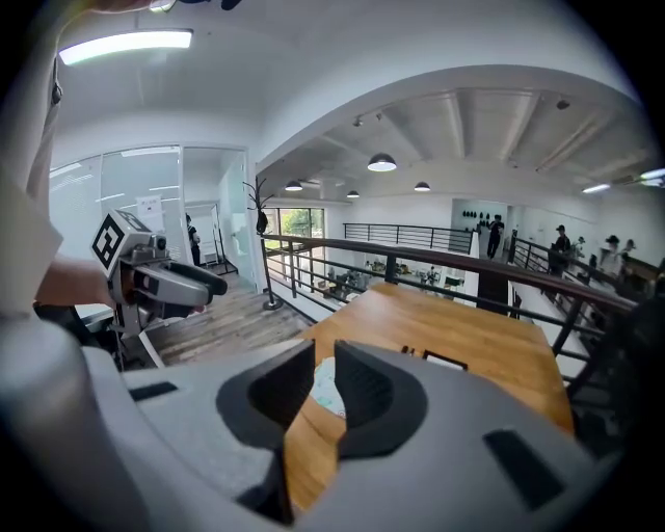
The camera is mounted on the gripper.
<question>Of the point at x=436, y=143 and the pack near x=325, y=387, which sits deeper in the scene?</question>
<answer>The point at x=436, y=143.</answer>
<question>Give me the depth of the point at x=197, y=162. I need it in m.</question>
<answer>About 3.01 m.</answer>
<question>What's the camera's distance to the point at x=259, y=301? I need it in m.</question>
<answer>About 2.34 m.</answer>
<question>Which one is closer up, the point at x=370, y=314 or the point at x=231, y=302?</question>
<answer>The point at x=370, y=314.</answer>
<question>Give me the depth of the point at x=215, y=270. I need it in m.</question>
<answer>About 3.70 m.</answer>
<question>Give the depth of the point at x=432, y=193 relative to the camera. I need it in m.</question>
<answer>About 5.11 m.</answer>
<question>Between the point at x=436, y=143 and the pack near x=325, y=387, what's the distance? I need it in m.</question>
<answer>About 5.98 m.</answer>
